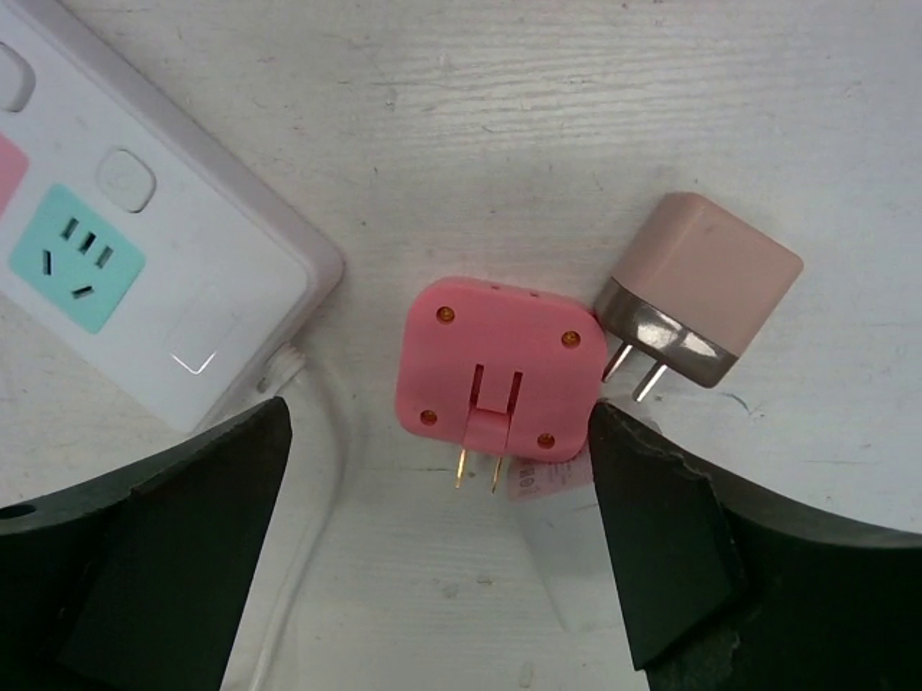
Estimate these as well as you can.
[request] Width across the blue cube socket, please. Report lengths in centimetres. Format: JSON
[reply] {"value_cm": 3.4}
